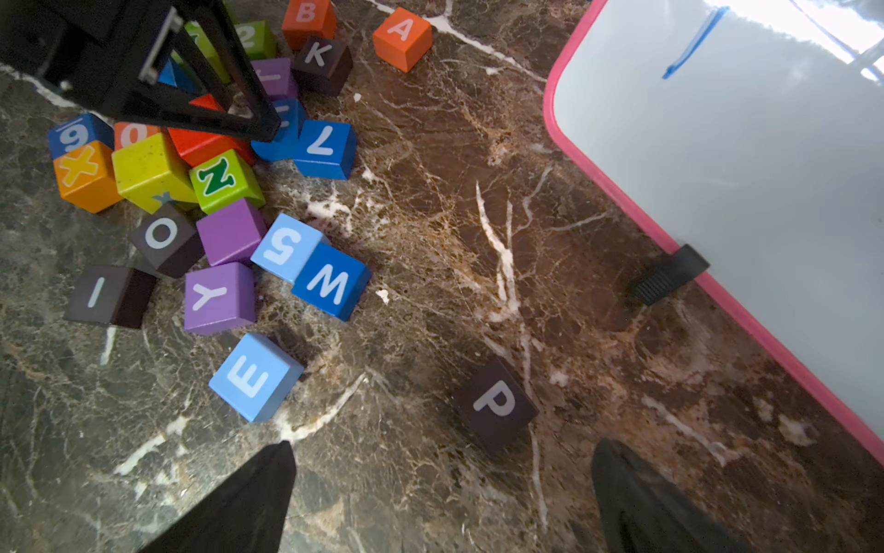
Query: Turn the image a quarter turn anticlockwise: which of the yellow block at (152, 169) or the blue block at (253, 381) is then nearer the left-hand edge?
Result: The yellow block
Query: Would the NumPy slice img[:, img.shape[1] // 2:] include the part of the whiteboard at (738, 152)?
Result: Yes
